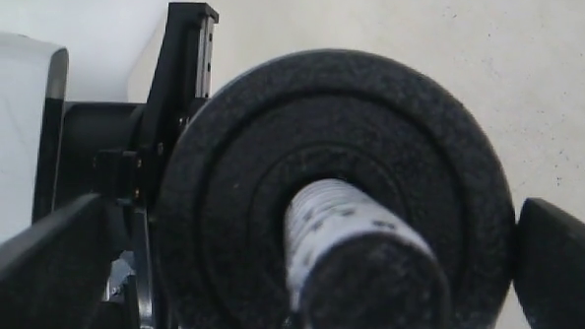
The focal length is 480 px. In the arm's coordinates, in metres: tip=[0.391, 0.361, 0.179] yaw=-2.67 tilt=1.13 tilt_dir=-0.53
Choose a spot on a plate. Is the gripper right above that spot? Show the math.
Plate: at (236, 179)
Going straight down, the gripper lands at: (311, 231)
Error right in the image ≈ -0.003 m
Error up in the image ≈ 0.008 m
Image right, in the arm's axes = (cos(yaw), sin(yaw)) = (cos(-2.67), sin(-2.67)) = (-0.891, -0.454)
Image up, in the arm's axes = (-sin(yaw), cos(yaw)) = (0.454, -0.891)
Move = error right * image right + error up * image up = -0.003 * (-0.891, -0.454) + 0.008 * (0.454, -0.891) = (0.006, -0.006) m
New position = tip + move = (0.391, 0.361) + (0.006, -0.006) = (0.397, 0.355) m
Distance to move = sqrt(0.006^2 + (-0.006)^2) = 0.008 m
Lined up (within 0.02 m)? 0.008 < 0.02, so yes
